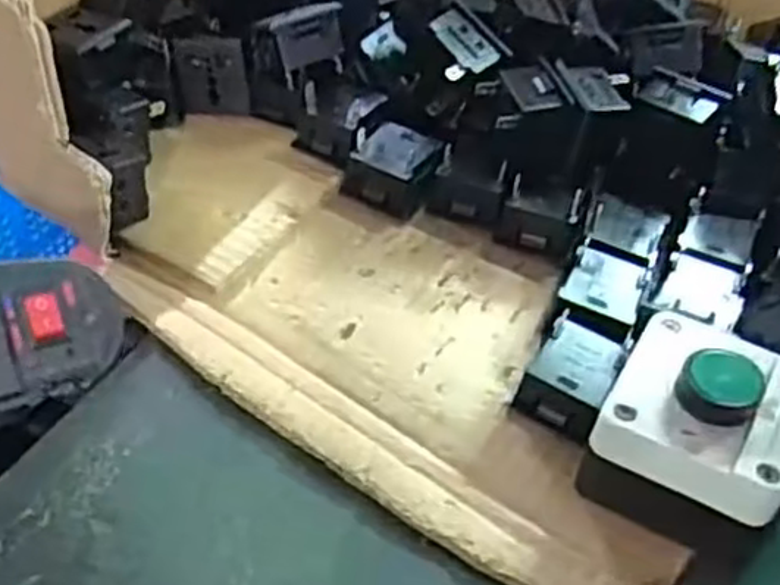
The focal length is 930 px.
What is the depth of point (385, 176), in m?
0.458
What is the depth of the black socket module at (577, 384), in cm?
39.6
